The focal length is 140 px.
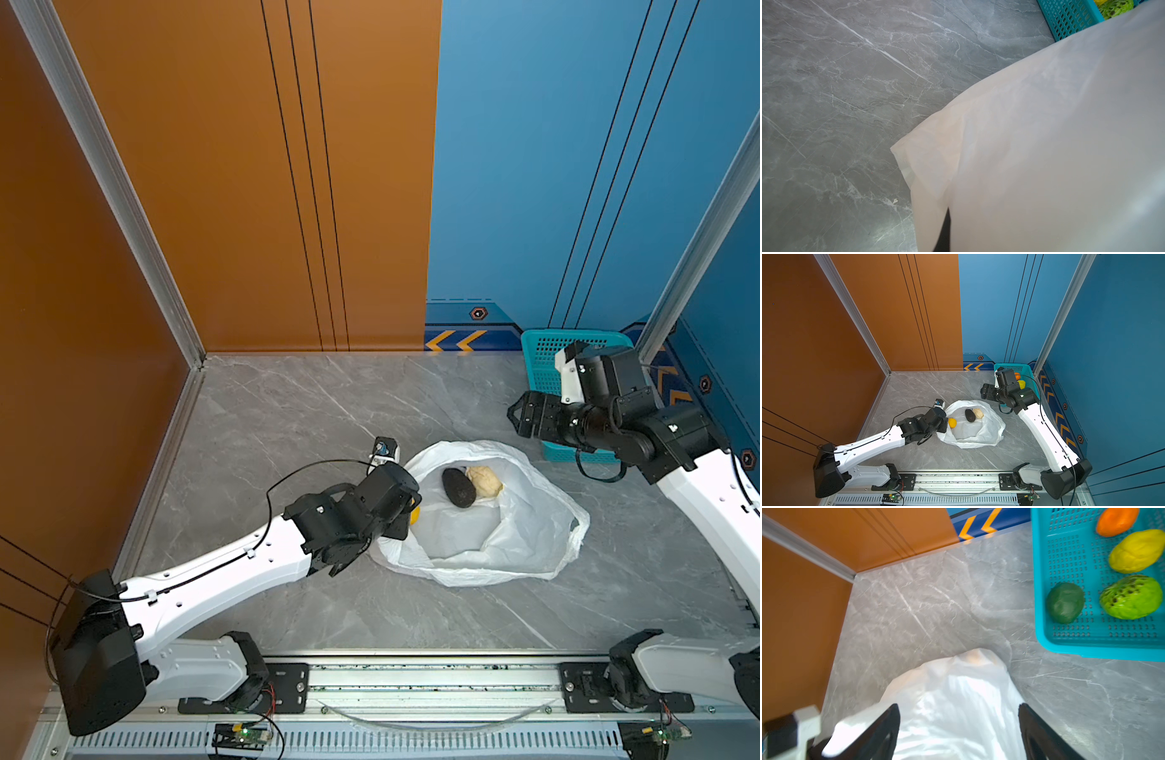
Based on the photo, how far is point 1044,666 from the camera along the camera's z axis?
324mm

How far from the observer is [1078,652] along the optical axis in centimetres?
22.2

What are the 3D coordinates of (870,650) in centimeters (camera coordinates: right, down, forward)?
(-34.5, 7.6, 54.9)

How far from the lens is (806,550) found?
589 millimetres

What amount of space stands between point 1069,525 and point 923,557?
1.555 ft

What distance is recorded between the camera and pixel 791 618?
542mm

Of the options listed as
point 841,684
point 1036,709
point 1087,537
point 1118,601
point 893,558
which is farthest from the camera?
point 893,558

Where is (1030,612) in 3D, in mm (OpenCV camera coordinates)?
(183, -40, 364)

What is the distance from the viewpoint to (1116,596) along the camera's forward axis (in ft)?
0.84

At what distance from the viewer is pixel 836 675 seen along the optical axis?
0.59 m

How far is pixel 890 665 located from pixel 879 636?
0.13m

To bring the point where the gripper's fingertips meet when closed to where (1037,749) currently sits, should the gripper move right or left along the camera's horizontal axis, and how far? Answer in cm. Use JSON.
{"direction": "right", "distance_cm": 4.4}

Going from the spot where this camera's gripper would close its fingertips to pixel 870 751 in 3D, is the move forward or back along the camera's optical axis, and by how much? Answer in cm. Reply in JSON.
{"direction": "back", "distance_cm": 2.9}

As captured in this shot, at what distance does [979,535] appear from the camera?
20.01 inches

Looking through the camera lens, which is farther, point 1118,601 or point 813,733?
point 1118,601

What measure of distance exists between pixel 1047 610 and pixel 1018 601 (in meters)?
0.07

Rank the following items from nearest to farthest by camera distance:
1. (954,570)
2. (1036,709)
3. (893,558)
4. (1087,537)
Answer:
(1036,709)
(1087,537)
(954,570)
(893,558)

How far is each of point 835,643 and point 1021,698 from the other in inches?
31.21

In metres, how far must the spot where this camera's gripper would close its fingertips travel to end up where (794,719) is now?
0.23

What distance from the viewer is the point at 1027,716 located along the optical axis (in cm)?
8.2

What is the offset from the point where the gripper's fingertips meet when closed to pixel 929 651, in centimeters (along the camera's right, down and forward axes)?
(-9.2, 1.4, 35.4)

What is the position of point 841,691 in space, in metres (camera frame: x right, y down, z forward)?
(-0.463, 0.229, 0.555)

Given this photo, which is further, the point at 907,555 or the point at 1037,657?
the point at 907,555

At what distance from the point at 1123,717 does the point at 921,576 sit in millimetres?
631

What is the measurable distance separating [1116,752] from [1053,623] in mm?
241

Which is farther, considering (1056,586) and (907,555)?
(907,555)

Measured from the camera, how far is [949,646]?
427mm
